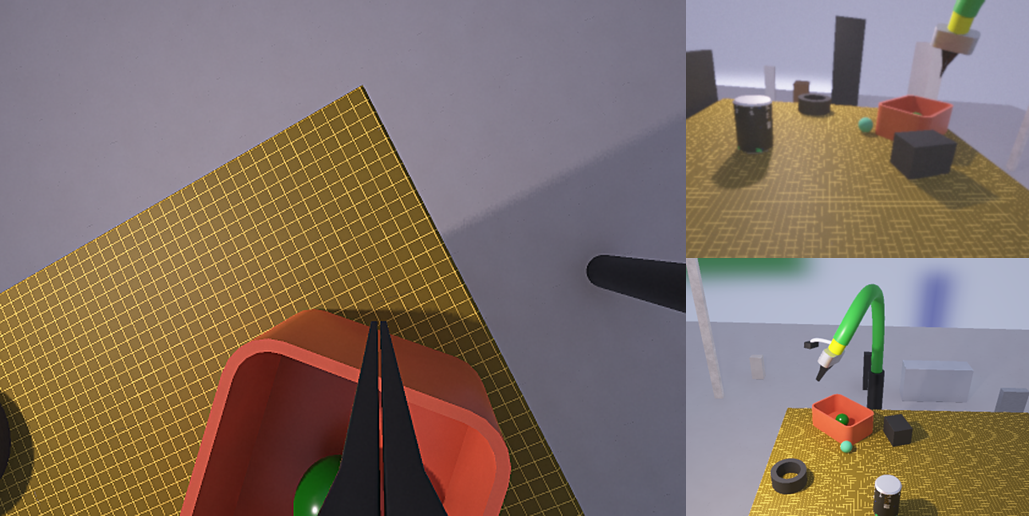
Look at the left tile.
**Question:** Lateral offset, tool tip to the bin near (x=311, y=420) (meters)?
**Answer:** Probably 0.046 m left.

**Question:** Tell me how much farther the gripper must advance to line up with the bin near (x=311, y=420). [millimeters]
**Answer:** The bin near (x=311, y=420) is 98 mm ahead.

